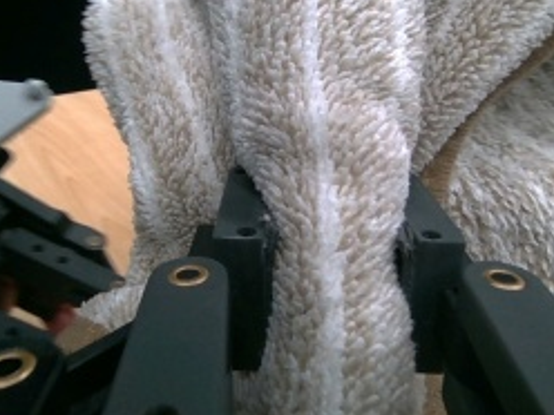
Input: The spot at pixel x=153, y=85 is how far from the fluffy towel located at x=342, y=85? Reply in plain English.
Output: The direct distance between the fluffy towel located at x=342, y=85 and the spot at pixel x=153, y=85 works out to 43 mm.
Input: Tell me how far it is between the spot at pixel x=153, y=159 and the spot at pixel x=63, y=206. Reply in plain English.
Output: The spot at pixel x=153, y=159 and the spot at pixel x=63, y=206 are 294 mm apart.
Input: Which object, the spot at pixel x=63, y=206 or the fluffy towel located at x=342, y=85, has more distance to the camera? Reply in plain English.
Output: Measured from the camera, the farther of the spot at pixel x=63, y=206 and the fluffy towel located at x=342, y=85 is the spot at pixel x=63, y=206.
